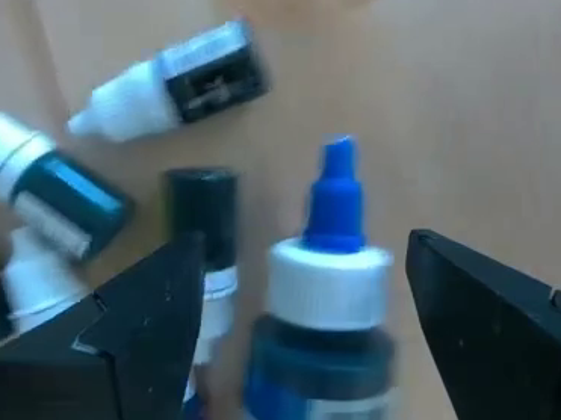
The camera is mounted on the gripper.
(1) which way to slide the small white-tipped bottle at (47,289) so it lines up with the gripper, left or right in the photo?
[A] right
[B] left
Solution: [A] right
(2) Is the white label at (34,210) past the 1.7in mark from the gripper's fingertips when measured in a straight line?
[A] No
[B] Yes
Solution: [B] Yes
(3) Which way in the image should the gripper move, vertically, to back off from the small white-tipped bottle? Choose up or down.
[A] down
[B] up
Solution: [B] up
